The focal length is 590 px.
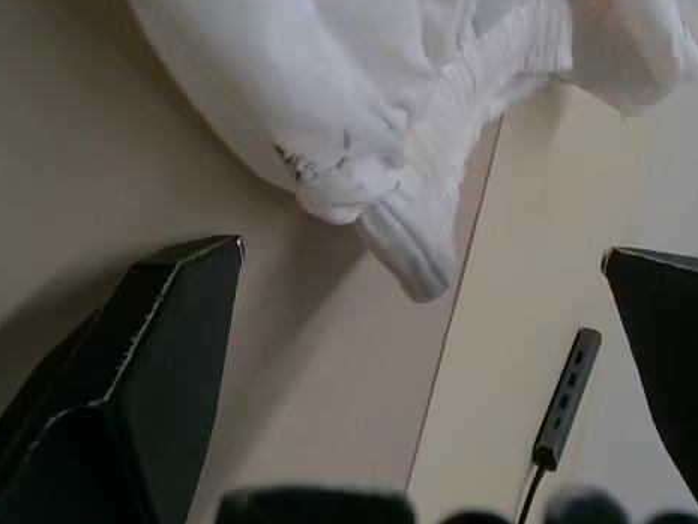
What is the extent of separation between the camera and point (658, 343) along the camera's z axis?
0.279ft

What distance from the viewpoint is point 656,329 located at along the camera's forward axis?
0.086 m

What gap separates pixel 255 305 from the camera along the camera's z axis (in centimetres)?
11.4

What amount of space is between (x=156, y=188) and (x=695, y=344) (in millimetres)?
78

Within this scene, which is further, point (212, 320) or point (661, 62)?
point (661, 62)

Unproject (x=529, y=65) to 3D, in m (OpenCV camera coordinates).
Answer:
(0.048, -0.052, 0.152)

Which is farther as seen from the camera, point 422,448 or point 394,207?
point 422,448

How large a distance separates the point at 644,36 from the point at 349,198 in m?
0.128

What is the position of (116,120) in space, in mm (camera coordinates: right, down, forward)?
(-32, -19, 82)

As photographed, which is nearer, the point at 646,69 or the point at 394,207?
the point at 394,207

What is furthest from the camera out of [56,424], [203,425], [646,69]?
[646,69]

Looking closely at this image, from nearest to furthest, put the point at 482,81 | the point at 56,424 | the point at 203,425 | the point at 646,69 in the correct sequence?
the point at 56,424 < the point at 203,425 < the point at 482,81 < the point at 646,69

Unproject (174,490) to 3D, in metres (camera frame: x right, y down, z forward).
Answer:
(-0.020, 0.026, 0.072)

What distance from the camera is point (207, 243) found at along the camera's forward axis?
8.5 centimetres

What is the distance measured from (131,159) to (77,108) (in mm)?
10

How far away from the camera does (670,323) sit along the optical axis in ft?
0.266

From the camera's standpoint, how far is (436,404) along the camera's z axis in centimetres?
21.0

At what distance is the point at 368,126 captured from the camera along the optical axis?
0.080 meters

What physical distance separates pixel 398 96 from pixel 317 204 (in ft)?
0.064

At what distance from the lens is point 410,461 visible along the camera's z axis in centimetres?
20.0

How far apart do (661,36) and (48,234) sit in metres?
0.164

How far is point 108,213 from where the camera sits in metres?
0.085

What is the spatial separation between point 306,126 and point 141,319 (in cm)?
2.9
